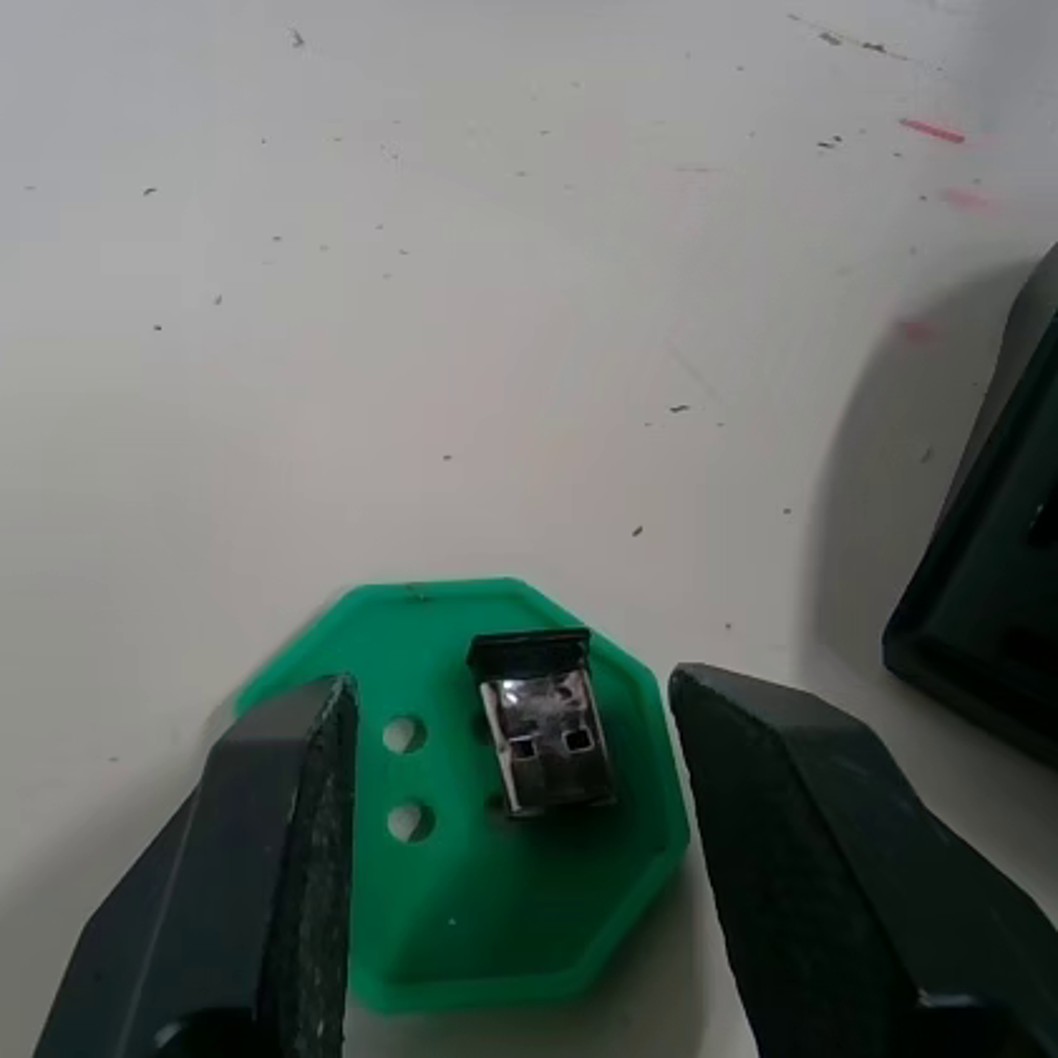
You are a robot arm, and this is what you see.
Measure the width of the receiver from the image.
1.1 cm

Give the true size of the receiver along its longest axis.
1.9 cm

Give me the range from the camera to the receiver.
10.4 cm

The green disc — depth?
10.2 cm

